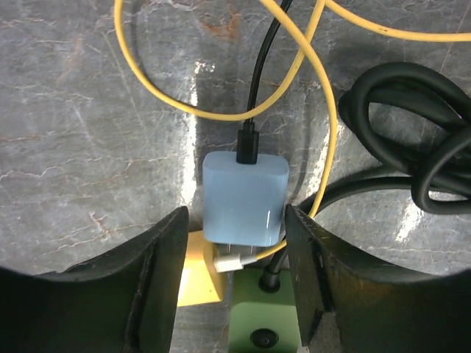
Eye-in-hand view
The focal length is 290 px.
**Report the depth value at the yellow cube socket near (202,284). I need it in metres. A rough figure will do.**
0.17 metres.

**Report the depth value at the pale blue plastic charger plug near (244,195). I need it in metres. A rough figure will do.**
0.14 metres.

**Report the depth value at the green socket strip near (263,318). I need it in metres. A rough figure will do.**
0.17 metres.

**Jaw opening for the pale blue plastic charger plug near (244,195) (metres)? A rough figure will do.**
0.04 metres.

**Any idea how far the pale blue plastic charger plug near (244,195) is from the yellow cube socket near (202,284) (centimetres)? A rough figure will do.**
6 centimetres.

